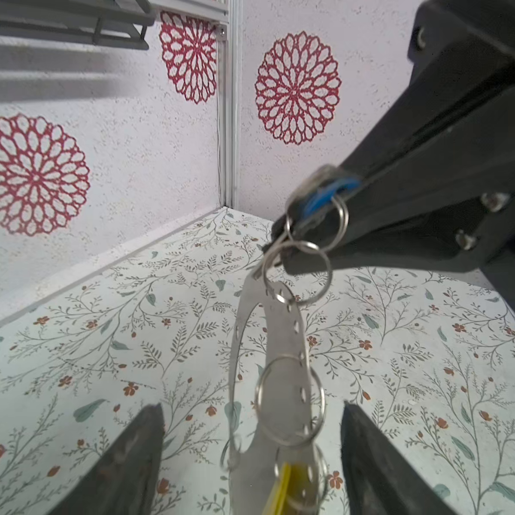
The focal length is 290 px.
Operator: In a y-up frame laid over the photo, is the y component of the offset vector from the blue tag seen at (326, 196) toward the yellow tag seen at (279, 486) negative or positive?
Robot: negative
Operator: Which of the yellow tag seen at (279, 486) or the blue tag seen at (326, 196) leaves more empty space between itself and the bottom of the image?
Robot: the blue tag
